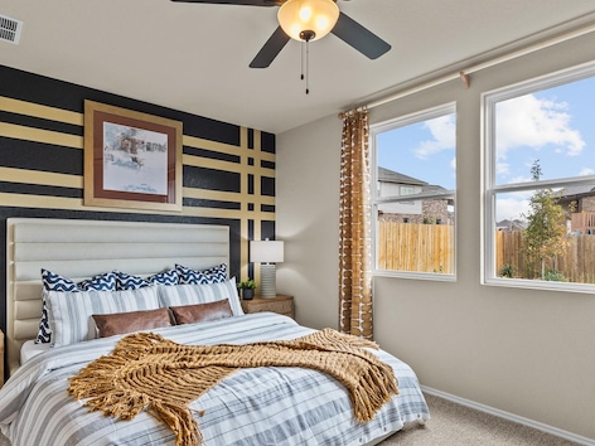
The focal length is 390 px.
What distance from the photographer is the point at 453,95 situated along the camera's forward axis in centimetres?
332

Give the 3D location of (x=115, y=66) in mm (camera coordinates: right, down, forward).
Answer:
(-1430, -1227, 3007)

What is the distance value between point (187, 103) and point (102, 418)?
121 inches

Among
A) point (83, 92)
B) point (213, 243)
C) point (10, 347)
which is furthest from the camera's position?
point (213, 243)

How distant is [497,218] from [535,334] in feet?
2.85

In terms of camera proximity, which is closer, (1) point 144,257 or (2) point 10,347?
(2) point 10,347

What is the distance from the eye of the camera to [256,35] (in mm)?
2654

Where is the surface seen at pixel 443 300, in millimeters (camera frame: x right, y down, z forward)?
(1191, 644, 3319)

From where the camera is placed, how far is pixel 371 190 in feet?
13.0

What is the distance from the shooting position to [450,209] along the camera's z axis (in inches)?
134

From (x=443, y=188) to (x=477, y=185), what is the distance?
343 mm

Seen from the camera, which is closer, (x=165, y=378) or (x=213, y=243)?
(x=165, y=378)

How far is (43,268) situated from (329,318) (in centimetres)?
274

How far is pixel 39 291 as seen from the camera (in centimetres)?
295

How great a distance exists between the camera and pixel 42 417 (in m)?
1.66

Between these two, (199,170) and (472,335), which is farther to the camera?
(199,170)

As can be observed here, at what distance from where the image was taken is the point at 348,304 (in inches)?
153

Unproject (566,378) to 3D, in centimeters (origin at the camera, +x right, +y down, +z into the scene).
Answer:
(174, 102, 266)

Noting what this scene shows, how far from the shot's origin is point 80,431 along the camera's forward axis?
1.45 m

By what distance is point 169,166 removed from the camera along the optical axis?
3.87m

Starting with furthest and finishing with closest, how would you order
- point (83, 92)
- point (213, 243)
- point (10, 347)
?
point (213, 243)
point (83, 92)
point (10, 347)

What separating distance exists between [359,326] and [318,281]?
2.60ft

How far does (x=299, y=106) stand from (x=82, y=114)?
2.02m
